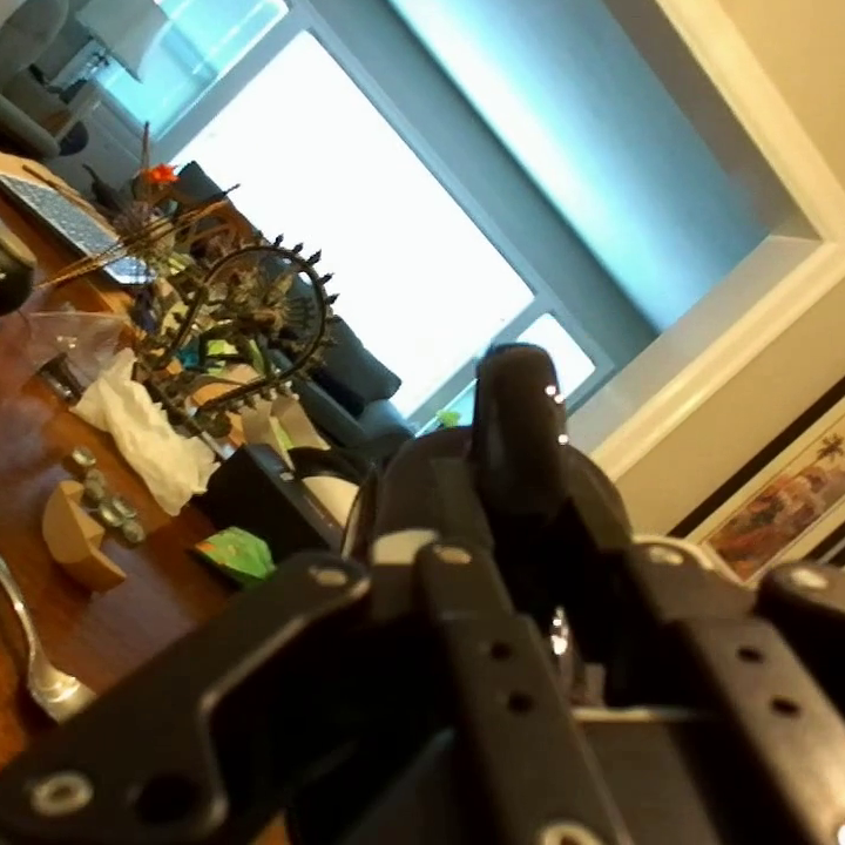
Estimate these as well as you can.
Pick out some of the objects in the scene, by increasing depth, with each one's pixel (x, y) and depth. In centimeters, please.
wooden block: [73, 538], 46.9 cm
crumpled white tissue: [175, 467], 69.5 cm
black box: [252, 491], 71.6 cm

